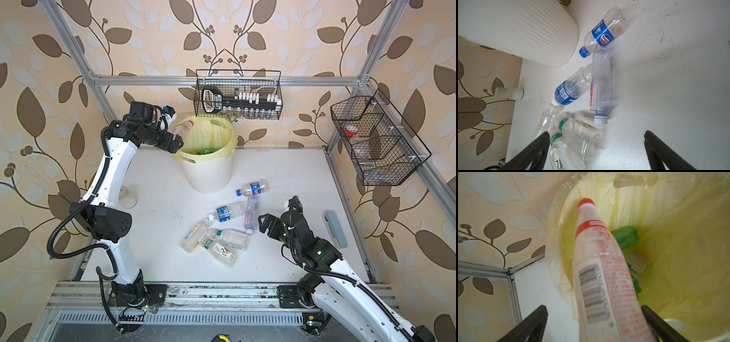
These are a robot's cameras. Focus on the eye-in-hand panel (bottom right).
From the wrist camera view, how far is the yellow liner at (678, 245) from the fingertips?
254mm.
